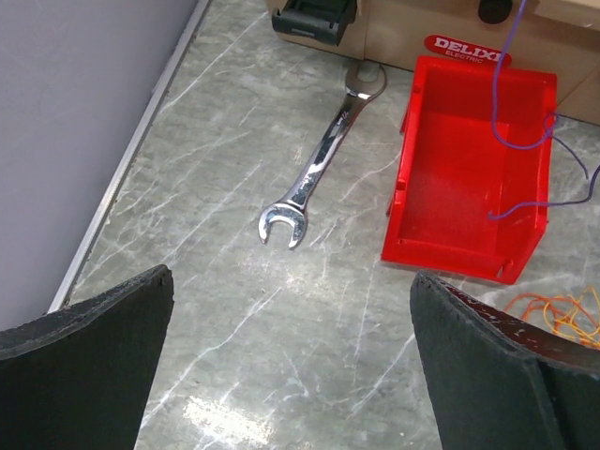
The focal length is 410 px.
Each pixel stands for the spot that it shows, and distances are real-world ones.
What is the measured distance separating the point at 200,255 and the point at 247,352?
108 millimetres

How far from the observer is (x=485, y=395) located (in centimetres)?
8.6

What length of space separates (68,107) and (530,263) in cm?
47.0

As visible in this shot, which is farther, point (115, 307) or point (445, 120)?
point (445, 120)

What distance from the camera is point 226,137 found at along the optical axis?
1.451 feet

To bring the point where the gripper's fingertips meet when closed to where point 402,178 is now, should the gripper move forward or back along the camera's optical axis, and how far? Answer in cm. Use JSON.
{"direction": "forward", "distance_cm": 18.3}

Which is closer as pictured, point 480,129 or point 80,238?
point 480,129

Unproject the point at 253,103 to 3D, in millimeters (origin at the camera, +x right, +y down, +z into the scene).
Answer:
(-51, -134, 448)

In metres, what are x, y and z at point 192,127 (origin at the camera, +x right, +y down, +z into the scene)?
(-0.118, -0.107, 0.449)

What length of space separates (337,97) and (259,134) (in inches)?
3.73

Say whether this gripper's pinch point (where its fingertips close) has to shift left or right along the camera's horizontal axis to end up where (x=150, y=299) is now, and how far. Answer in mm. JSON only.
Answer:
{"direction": "left", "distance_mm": 43}

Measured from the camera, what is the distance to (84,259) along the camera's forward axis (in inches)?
16.96

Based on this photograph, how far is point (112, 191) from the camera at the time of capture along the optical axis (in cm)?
45.2

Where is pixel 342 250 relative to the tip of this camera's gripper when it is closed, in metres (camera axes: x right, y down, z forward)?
(0.046, 0.007, 0.254)

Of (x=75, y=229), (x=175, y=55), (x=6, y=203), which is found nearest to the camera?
(x=6, y=203)

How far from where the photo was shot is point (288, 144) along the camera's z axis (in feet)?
1.422

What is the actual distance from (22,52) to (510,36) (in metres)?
0.390

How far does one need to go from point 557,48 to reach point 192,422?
45.7 cm

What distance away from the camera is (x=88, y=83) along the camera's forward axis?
405mm

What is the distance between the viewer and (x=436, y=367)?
0.385ft

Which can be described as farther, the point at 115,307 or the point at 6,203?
the point at 6,203

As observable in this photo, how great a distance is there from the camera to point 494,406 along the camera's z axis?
81 mm

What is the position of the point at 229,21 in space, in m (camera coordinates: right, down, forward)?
(-0.083, -0.239, 0.474)

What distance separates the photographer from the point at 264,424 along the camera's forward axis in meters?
0.376

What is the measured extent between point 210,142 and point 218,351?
21.9 cm

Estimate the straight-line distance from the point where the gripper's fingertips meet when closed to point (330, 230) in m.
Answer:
0.263

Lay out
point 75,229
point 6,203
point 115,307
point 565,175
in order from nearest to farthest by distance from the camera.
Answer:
point 115,307, point 6,203, point 565,175, point 75,229
